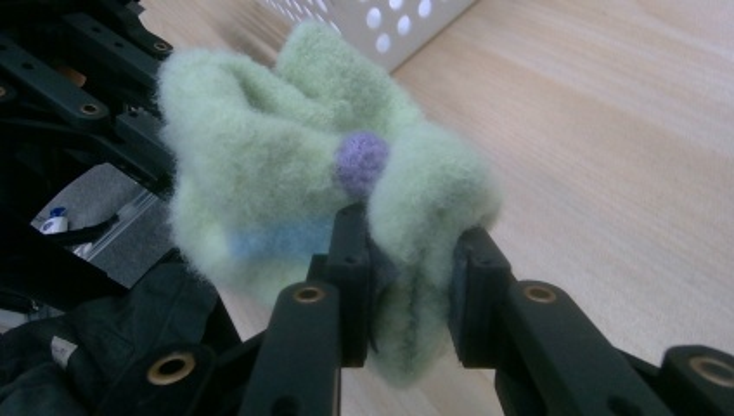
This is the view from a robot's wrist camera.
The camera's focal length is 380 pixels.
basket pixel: [390, 26]
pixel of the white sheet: not in this picture
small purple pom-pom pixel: [362, 160]
